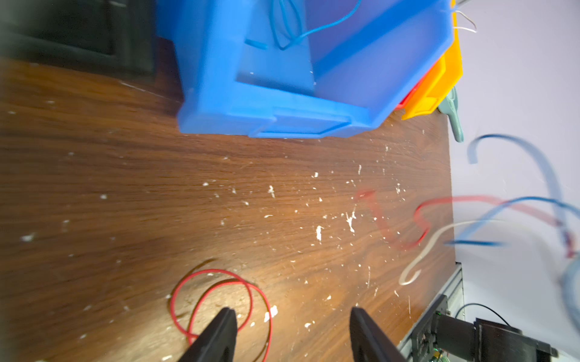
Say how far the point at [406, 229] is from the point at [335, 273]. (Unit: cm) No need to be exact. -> ~20 cm
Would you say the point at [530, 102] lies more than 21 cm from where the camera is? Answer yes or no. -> yes
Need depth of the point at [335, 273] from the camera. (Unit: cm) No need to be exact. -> ~22 cm
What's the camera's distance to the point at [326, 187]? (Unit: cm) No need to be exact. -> ~22 cm
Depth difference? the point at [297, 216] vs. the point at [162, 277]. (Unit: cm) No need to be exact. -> ~7 cm
